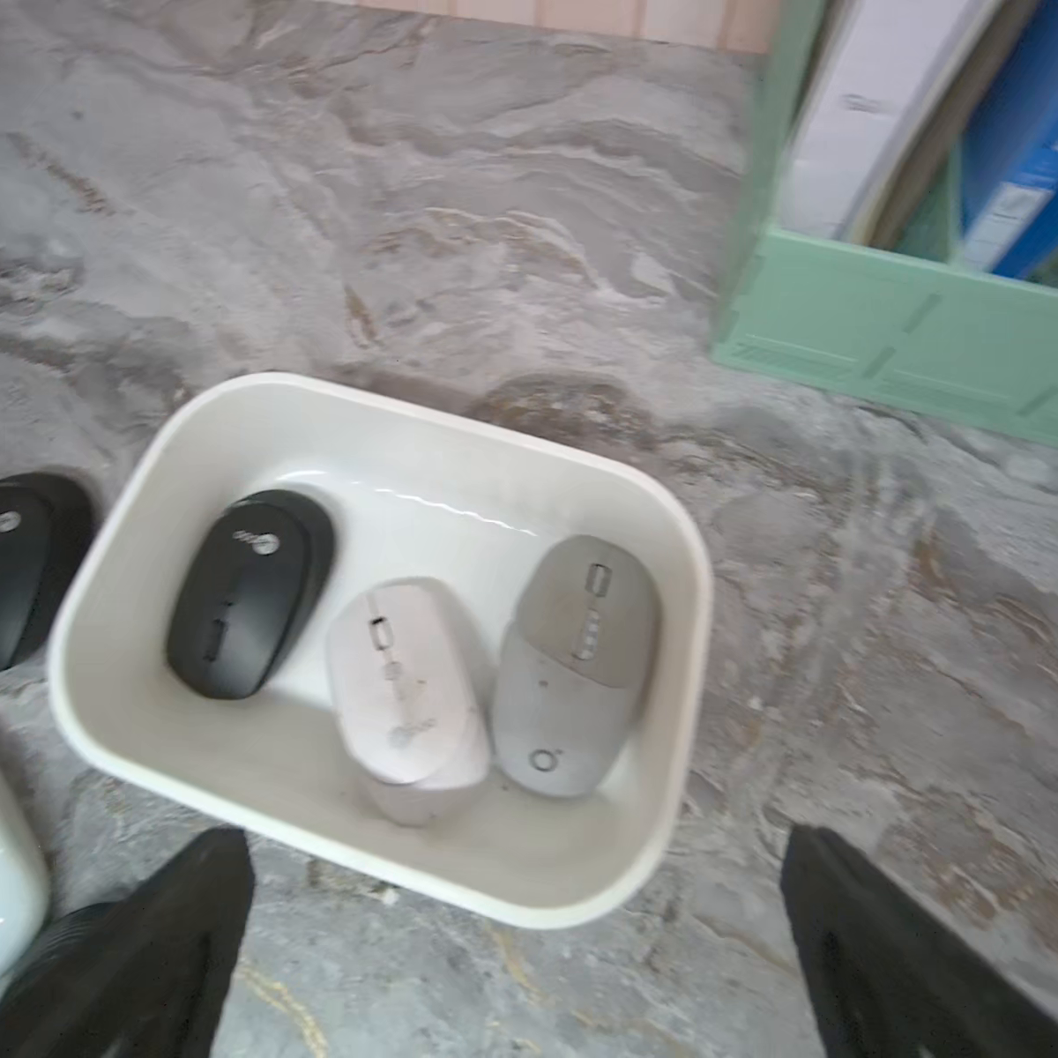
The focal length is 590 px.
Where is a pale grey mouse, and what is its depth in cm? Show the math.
Position in the image: (587, 614)
Edges: (503, 648), (645, 685)
Size in pixels = sqrt((645 - 503)^2 + (685 - 648)^2) = 147 px
True size ≈ 6.4 cm
Depth = focal length * true size / size in pixels = 590 * 6.4 / 147 = 25.7 cm
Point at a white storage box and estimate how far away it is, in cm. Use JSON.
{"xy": [452, 497], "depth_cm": 31.8}
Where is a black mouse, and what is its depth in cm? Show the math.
Position in the image: (264, 556)
Edges: (191, 564), (305, 621)
Size in pixels = sqrt((305 - 191)^2 + (621 - 564)^2) = 127 px
True size ≈ 6.0 cm
Depth = focal length * true size / size in pixels = 590 * 6.0 / 127 = 27.9 cm
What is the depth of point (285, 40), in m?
0.47
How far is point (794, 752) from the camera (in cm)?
27.6
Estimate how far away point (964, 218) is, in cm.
27.4
